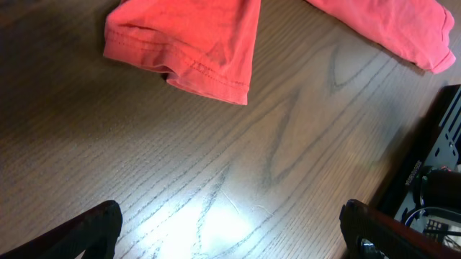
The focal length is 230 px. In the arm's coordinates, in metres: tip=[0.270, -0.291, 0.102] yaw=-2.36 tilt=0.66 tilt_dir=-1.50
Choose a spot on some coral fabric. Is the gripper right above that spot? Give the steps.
Coral fabric: pixel (186, 39)
Going straight down, the gripper lands at: (169, 172)
Error right in the image ≈ 0.007 m
Error up in the image ≈ 0.110 m
Image right, in the arm's axes = (cos(yaw), sin(yaw)) = (cos(-2.36), sin(-2.36)) = (-0.710, -0.704)
Image up, in the arm's axes = (-sin(yaw), cos(yaw)) = (0.704, -0.710)
Move = error right × image right + error up × image up = 0.007 × (-0.710, -0.704) + 0.110 × (0.704, -0.710) = (0.072, -0.083) m
New position = tip + move = (0.270, -0.291) + (0.072, -0.083) = (0.342, -0.374) m
Distance to move = √(0.072² + (-0.083)²) = 0.110 m
Lined up (within 0.02 m)? 0.110 ≥ 0.02, so no
